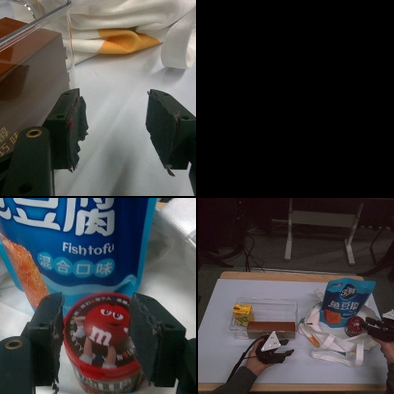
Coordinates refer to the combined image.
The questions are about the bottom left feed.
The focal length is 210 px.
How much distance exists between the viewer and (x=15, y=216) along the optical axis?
0.146 m

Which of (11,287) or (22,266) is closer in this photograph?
(22,266)

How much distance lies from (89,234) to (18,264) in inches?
3.13

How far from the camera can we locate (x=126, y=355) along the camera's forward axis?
0.444 feet

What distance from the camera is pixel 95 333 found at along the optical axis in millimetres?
145

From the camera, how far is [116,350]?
137 mm

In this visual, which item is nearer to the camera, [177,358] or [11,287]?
[177,358]

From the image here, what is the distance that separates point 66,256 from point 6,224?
0.056 meters

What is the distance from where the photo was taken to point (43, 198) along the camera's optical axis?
5.17 inches

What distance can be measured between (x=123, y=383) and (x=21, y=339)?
0.096 metres

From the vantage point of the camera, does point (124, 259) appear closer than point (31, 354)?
No

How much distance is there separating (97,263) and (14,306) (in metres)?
0.157

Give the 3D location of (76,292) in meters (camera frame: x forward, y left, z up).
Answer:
(0.170, 0.018, 0.003)

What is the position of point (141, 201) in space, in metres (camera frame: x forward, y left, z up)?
(0.128, -0.025, 0.056)

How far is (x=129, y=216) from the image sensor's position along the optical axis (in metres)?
0.133

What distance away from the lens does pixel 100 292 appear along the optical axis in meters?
0.171

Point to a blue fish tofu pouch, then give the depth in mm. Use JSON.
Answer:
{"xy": [65, 229], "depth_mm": 138}

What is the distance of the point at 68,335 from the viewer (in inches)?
5.78
